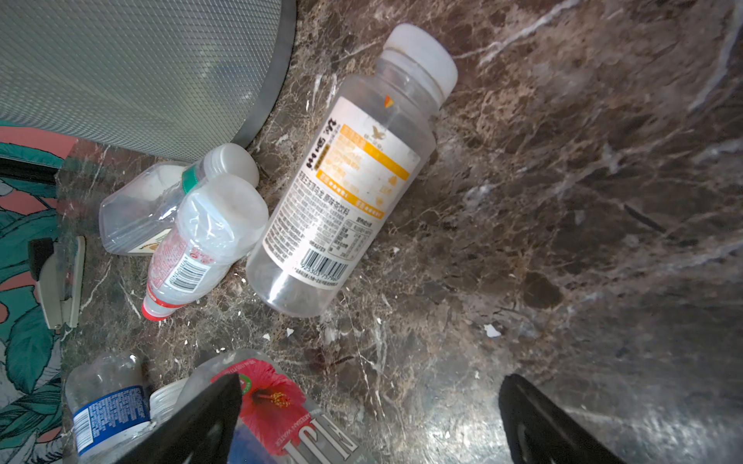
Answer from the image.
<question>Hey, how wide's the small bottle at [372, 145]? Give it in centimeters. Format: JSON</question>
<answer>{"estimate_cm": 5.2}</answer>
